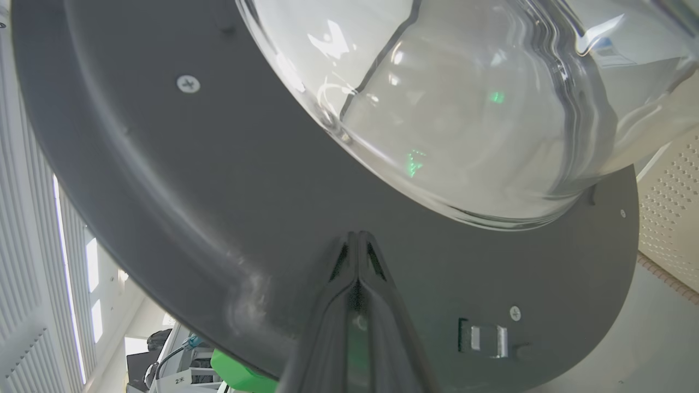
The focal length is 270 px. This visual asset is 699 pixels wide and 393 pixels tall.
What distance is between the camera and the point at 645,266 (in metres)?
0.410

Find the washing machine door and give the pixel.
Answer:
[191, 180]

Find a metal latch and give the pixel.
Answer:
[485,337]

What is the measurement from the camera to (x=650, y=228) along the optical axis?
418 mm

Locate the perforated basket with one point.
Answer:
(669, 202)
